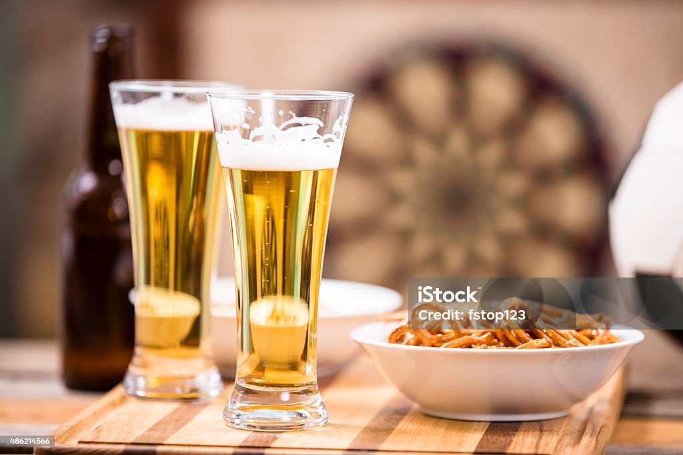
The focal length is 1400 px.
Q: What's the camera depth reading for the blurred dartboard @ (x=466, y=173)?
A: roughly 194 cm
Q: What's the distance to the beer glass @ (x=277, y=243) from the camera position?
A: roughly 79 cm
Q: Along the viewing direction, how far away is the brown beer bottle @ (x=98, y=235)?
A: roughly 99 cm
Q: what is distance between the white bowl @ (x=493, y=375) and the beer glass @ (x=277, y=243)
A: roughly 15 cm
